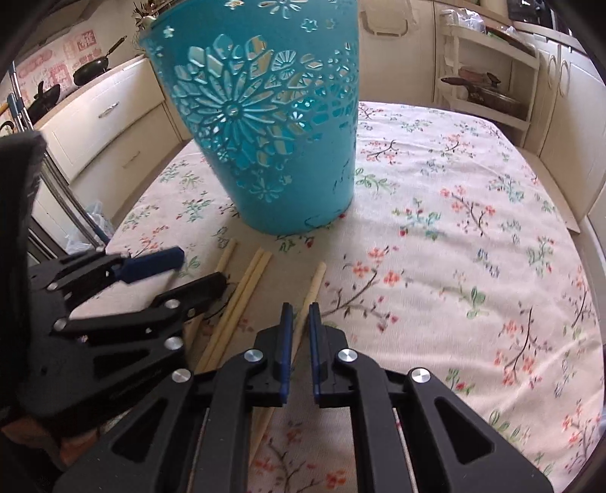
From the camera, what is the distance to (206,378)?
2.82 inches

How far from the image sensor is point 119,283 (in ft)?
0.57

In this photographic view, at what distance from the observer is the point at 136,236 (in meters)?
0.21

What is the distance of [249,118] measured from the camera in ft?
0.32

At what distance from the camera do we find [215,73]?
0.240ft

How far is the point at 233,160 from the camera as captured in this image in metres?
0.12

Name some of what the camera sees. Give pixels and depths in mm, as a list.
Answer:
- flowered cloth (474, 235): 148 mm

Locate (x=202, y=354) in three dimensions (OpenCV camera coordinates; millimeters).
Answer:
(-63, 62, 126)

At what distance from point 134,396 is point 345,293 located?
0.13m

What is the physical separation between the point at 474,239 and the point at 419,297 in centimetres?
7.3

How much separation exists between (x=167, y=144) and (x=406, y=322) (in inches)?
62.32

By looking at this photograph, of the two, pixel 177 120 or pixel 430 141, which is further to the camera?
pixel 177 120

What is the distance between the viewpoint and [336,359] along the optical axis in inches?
3.03

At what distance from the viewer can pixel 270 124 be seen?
3.98 inches

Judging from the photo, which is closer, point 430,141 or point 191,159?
point 430,141

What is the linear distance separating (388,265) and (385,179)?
0.09m

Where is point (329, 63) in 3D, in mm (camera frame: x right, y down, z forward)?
(12, -90, 83)

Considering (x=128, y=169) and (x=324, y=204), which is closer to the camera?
(x=324, y=204)
